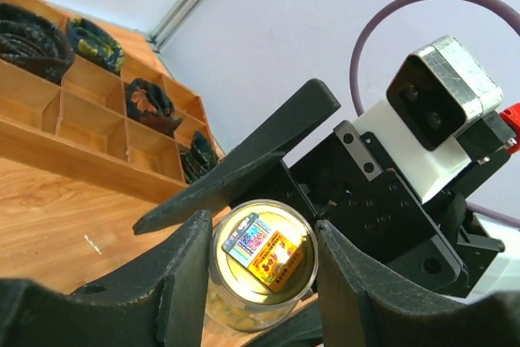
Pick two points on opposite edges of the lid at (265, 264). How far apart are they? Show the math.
Actual span ≈ 3.6 cm
Endpoints: (265, 200), (265, 304)
Apparent span = 304 - 200 = 104 px
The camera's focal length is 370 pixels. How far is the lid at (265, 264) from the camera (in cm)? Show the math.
Distance from the camera = focal length * actual span / apparent span = 370 * 3.6 / 104 = 12.8 cm
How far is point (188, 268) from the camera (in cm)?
10.1
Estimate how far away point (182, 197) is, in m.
0.177
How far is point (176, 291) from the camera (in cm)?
8.9
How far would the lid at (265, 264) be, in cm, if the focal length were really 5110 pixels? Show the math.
Distance from the camera = focal length * actual span / apparent span = 5110 * 3.6 / 104 = 176.9 cm
